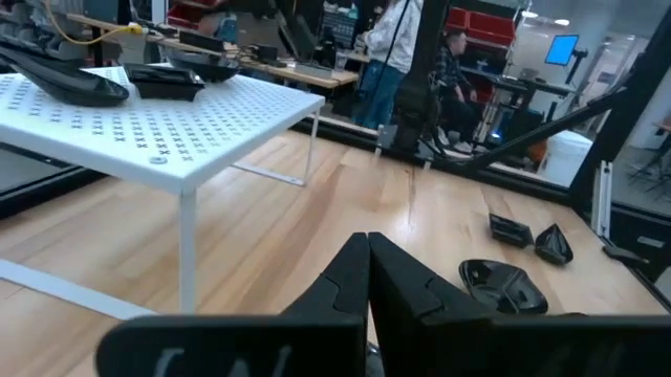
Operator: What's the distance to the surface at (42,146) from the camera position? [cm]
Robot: About 20.4 centimeters from the camera.
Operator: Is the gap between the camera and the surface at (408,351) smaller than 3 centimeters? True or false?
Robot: False
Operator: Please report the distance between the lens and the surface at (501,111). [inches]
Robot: About 137.2 inches.
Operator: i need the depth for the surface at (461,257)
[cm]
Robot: Looks like 44.6 centimeters.
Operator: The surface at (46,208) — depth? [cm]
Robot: Depth: 36.1 centimeters.
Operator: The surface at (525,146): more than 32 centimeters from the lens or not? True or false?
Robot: True
